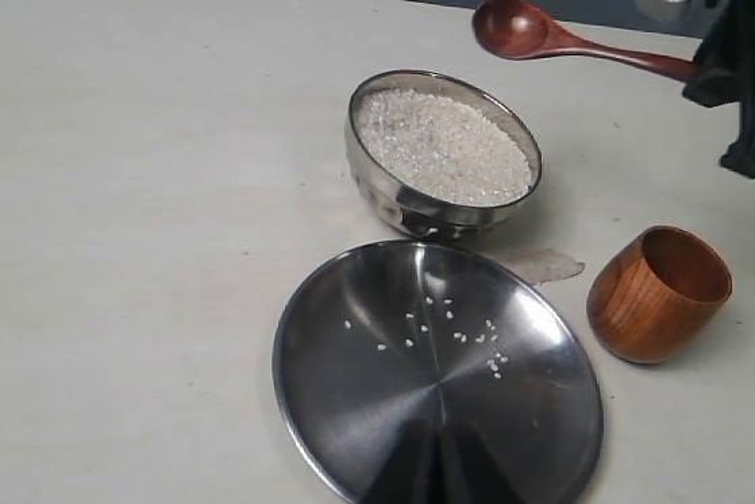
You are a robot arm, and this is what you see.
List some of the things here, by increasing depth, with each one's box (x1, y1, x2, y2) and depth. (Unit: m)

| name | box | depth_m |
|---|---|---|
| brown wooden cup | [588, 226, 732, 363] | 0.420 |
| silver metal bowl | [344, 70, 542, 242] | 0.421 |

